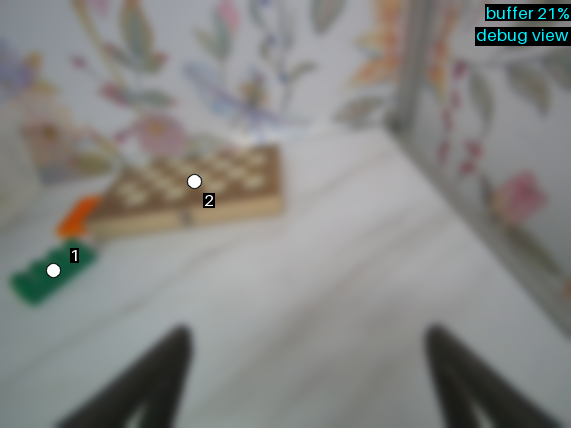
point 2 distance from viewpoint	0.325 metres
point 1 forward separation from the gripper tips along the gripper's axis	0.137 metres
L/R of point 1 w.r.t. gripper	left
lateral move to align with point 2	left 0.147 metres
